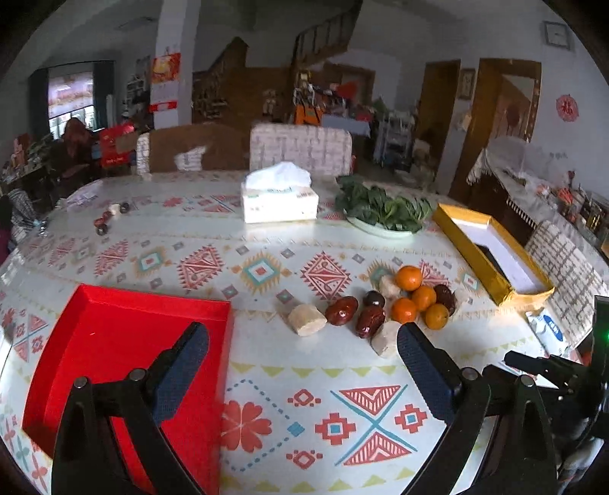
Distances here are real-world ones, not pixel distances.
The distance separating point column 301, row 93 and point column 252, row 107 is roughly 4.0 feet.
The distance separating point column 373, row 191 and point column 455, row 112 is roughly 9.9 feet.
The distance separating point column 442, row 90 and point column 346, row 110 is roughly 5.5 feet.
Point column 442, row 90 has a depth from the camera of 7.8 feet.
